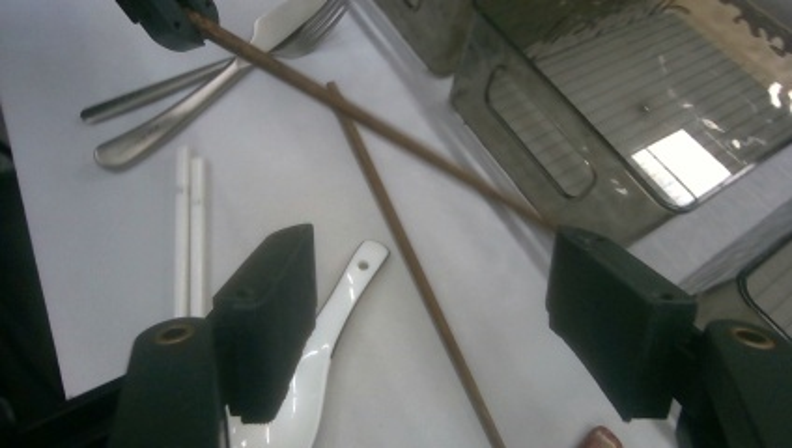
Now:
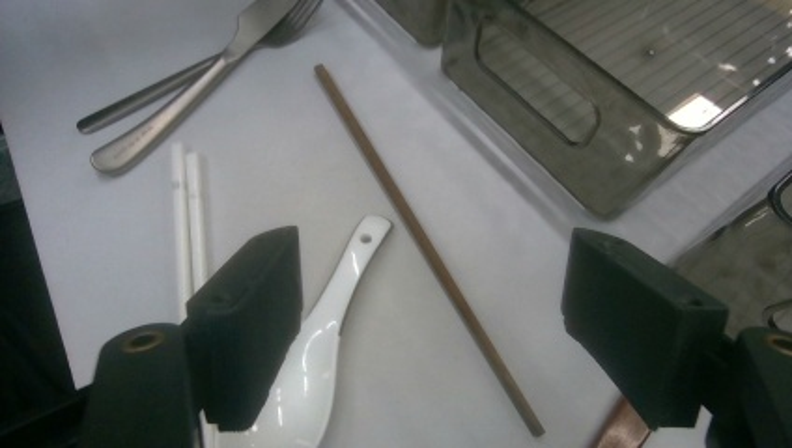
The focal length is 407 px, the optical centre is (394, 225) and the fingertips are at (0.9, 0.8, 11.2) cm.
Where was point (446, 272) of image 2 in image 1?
[436, 305]
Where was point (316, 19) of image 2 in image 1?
[332, 33]
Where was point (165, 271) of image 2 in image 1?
[162, 276]
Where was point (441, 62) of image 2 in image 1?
[450, 93]
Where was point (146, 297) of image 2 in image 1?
[142, 301]
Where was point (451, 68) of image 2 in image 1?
[458, 100]
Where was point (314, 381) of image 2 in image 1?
[303, 402]
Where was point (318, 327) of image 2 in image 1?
[313, 348]
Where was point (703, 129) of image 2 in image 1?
[687, 207]
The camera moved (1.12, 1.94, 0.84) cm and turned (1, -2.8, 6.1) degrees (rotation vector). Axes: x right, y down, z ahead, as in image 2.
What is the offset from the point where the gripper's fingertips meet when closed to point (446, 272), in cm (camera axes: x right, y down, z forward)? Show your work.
Same point in image 1: (436, 305)
Lens distortion: small
Without the rotation = (436, 305) rotated by (-1, 2.8, -6.1) degrees = (465, 307)
Shift in y = 307 - 272 = 35 px
Pixels from centre = 307 - 225 = 82 px
Depth = (focal length * move down - pixels from centre * move ahead) / shift = (407 * 1.94 - 82 * 0.84) / 35 = (789.58 - 68.88) / 35 = 720.7 / 35 = 20.6 cm
Right of the camera = (x - centre x) * depth / focal length = (446 - 394) * 20.6 / 407 = 2.6 cm
Down from the camera = (y - centre y) * depth / focal length = (272 - 225) * 20.6 / 407 = 2.4 cm
From the fingertips = (right, down, depth) - fingertips = (2.6, 2.4, 20.6) - (0.9, 0.8, 11.2) = (1.7, 1.6, 9.4) cm
Is that point where the fingertips would close? no
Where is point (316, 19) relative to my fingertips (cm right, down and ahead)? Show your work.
Same point in image 1: (332, 33)
Lens distortion: small
Without the rotation = (332, 33) rotated by (-1, 2.8, -6.1) degrees = (333, 49)
Shift in y = 49 - 19 = 30 px
Pixels from centre = 49 - 225 = -176 px
Depth = (focal length * move down - pixels from centre * move ahead) / shift = (407 * 1.94 - (-176) * 0.84) / 30 = (789.58 - (-147.84)) / 30 = 937.42 / 30 = 31.2 cm
Right of the camera ≈ -6.1 cm
Down from the camera ≈ -15.9 cm
From the fingertips = (right, down, depth) - fingertips = (-6.1, -15.9, 31.2) - (0.9, 0.8, 11.2) = (-7.0, -16.7, 20.0) cm
Is that point where the fingertips would close? no
